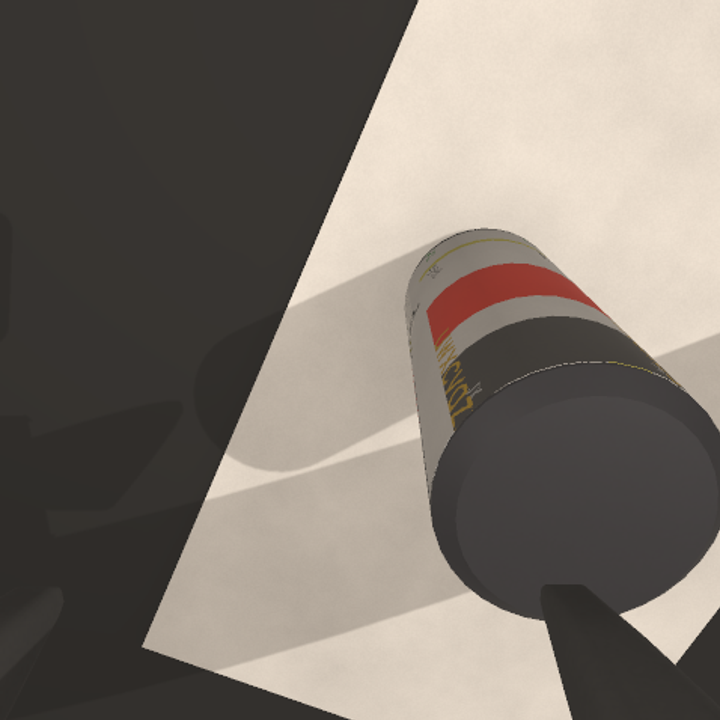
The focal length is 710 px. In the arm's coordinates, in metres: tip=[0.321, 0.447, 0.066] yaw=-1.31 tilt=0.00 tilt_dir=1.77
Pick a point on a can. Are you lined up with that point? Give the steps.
Can: at (553, 434)
Spot straight below the gripper: (348, 280)
Offset right in the picture ≈ 0.039 m
Offset up in the picture ≈ 0.008 m (measured parallel to the ground, though from here the point appears below the landing spot)
Picture right, in the arm's axes = (cos(yaw), sin(yaw)) = (cos(-1.31), sin(-1.31)) = (0.258, -0.966)
Picture up, in the arm's axes = (-sin(yaw), cos(yaw)) = (0.966, 0.258)
Move = offset right × picture right + offset up × picture up = 0.039 × (0.258, -0.966) + 0.008 × (0.966, 0.258) = (0.018, -0.036) m
Goal = tip + move = (0.321, 0.447) + (0.018, -0.036) = (0.339, 0.411) m
Length of the move = √(0.018² + (-0.036)²) = 0.040 m
Lined up (within 0.02 m)? 0.040 ≥ 0.02, so no
